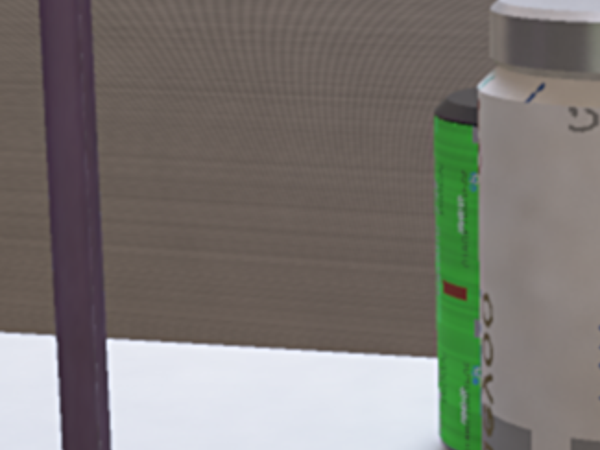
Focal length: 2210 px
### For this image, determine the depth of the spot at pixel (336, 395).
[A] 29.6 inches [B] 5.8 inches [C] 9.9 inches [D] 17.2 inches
[A] 29.6 inches

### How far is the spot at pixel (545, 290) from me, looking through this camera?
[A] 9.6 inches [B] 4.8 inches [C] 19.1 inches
[C] 19.1 inches

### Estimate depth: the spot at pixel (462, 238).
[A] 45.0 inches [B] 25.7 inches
[B] 25.7 inches

